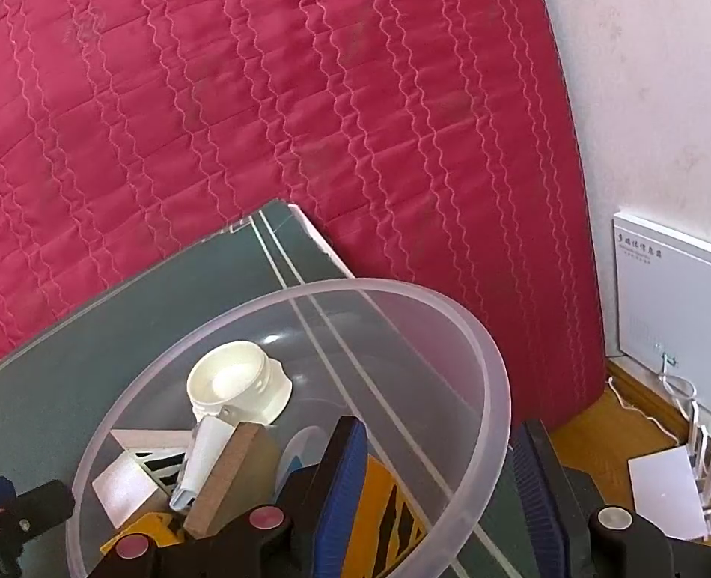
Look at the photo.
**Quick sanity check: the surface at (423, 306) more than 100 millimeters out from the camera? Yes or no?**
Yes.

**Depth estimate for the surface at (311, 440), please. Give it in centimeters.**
21.4

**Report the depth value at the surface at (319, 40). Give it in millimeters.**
562

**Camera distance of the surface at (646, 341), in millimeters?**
773

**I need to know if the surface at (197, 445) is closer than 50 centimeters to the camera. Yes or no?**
Yes.

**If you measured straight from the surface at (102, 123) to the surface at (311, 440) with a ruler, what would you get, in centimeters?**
53.0

